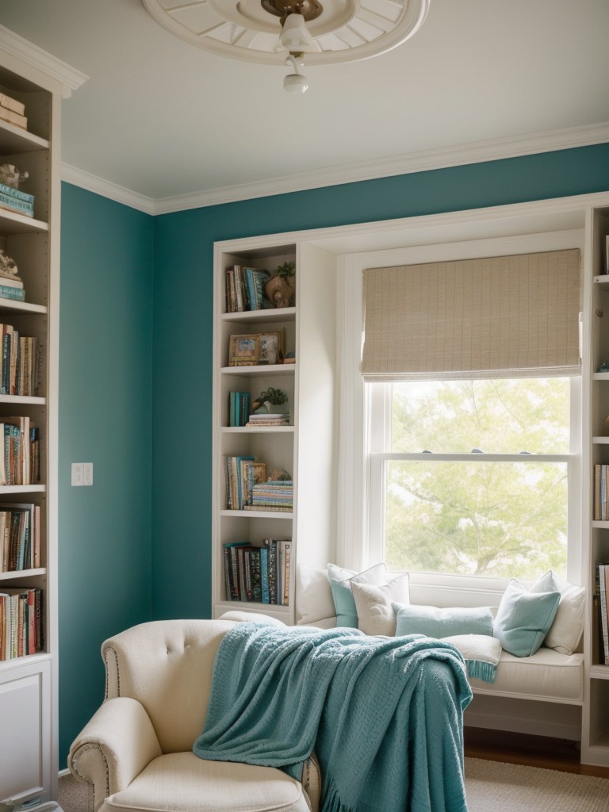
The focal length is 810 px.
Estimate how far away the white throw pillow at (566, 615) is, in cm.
343.6
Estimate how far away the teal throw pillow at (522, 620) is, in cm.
344.7
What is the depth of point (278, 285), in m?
4.082
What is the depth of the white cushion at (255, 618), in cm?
307.1
